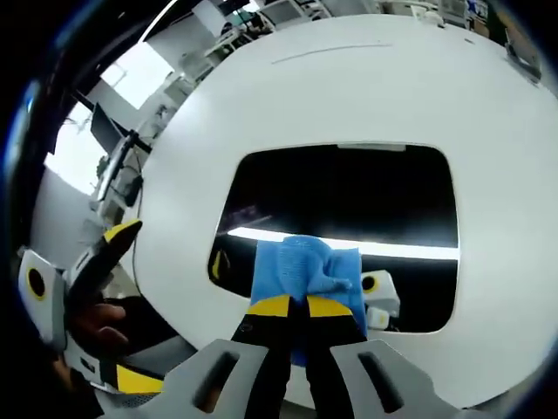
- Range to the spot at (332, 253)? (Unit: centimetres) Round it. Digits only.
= 11
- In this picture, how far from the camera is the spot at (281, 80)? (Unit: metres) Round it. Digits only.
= 0.28
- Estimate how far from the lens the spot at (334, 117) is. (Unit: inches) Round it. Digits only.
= 8
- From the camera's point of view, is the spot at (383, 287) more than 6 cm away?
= yes
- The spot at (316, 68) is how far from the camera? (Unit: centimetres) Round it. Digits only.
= 26
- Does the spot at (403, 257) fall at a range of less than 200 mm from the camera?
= yes
